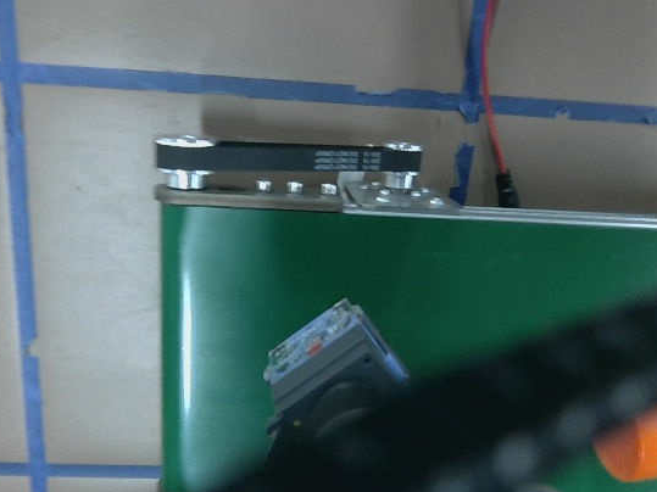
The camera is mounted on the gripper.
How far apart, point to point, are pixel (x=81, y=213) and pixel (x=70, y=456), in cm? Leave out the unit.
15.7

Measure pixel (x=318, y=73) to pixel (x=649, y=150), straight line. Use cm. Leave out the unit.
19.3

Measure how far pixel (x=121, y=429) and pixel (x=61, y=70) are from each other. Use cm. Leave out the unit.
21.2

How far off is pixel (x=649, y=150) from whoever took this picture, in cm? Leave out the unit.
32.5

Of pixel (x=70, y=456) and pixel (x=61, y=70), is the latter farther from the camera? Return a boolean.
False

